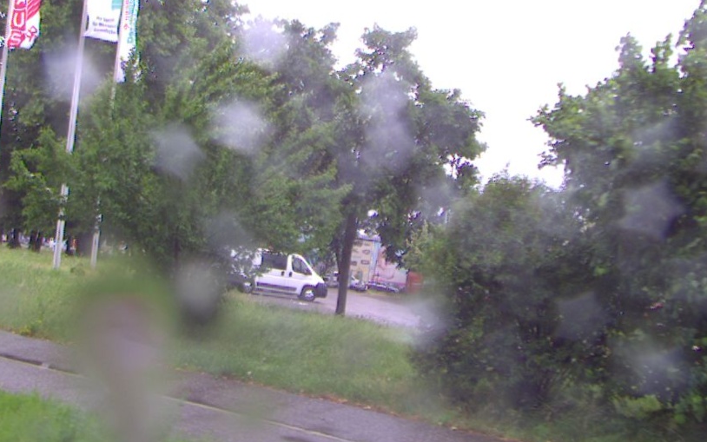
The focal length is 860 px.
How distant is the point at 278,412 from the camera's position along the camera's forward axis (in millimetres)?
8847

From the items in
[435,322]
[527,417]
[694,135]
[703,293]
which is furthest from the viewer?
[435,322]

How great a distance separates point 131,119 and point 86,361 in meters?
4.23

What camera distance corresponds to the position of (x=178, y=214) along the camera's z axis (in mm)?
12422

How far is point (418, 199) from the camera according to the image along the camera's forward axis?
67.9 feet

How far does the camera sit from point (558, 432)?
9.42m

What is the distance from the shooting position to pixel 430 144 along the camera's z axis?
20.6m

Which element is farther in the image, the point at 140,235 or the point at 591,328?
the point at 140,235

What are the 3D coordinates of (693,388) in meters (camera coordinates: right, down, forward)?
(3.42, 1.64, 8.79)

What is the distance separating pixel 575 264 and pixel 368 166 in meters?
12.7

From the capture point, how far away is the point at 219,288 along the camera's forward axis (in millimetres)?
13742

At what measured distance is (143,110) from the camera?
13.5 metres

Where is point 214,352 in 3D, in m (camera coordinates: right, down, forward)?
(-2.04, 1.85, 12.36)

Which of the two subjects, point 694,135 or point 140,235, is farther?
point 140,235

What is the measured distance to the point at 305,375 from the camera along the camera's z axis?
36.1 feet

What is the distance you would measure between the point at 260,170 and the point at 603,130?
19.5 feet

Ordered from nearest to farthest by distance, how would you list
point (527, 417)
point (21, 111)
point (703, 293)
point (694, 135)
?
1. point (703, 293)
2. point (694, 135)
3. point (527, 417)
4. point (21, 111)

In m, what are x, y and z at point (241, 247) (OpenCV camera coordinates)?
(-1.86, 0.42, 13.91)

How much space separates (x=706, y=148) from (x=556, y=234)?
5.90 ft

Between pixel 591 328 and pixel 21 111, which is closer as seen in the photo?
pixel 591 328

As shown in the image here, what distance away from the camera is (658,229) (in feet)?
33.3

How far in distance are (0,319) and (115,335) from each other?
6.43 feet

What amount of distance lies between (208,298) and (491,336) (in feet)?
18.9
